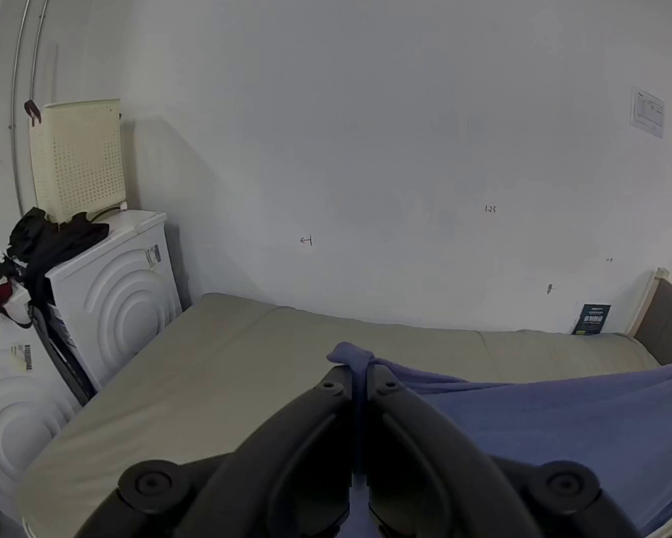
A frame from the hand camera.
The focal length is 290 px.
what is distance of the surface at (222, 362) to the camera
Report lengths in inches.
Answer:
approx. 32.5in
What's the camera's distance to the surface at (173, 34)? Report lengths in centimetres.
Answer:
approx. 80.1cm
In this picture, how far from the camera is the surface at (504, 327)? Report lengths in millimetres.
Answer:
approx. 1028mm
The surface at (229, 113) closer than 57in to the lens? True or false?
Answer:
true
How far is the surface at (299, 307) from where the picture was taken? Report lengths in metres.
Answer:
approx. 1.191m
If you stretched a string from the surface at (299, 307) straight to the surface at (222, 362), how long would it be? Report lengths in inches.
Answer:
approx. 17.2in
